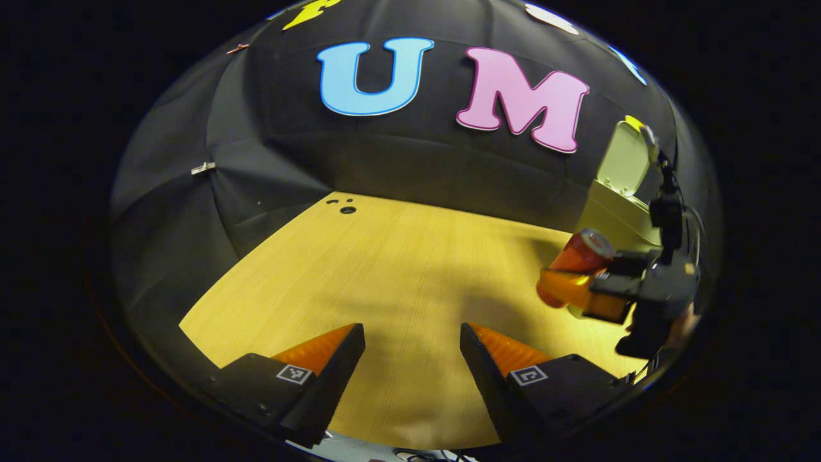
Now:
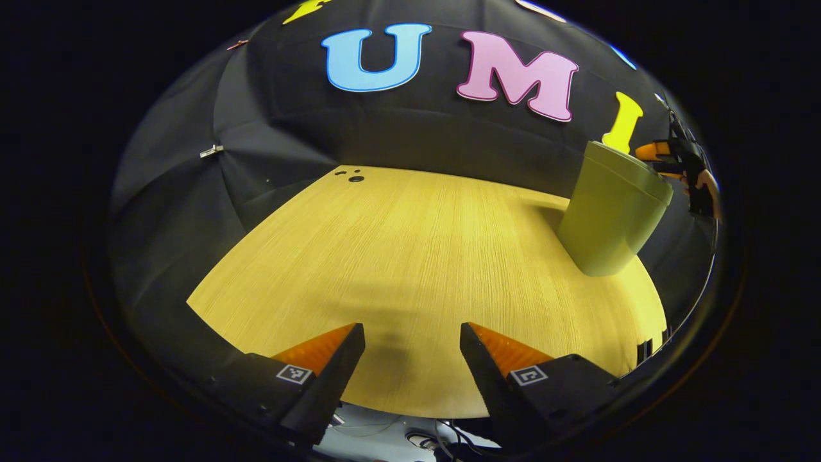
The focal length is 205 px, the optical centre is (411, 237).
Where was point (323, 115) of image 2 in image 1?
[317, 138]
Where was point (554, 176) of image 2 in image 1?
[553, 211]
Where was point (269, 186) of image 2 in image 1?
[260, 209]
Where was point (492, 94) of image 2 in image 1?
[495, 122]
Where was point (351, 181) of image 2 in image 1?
[342, 212]
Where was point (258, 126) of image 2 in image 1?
[252, 145]
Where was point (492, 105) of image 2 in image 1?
[493, 135]
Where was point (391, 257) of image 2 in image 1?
[376, 307]
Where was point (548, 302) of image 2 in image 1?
hidden
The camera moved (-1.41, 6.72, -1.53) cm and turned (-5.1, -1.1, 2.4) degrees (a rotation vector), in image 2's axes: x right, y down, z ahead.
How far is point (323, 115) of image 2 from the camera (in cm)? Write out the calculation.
Match in image 1: (317, 138)
Lens distortion: too large to triangulate
Depth by eye: about 51.2 cm
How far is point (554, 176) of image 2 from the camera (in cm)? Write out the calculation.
Match in image 1: (553, 211)
Lens distortion: too large to triangulate
Depth by eye: about 53.8 cm
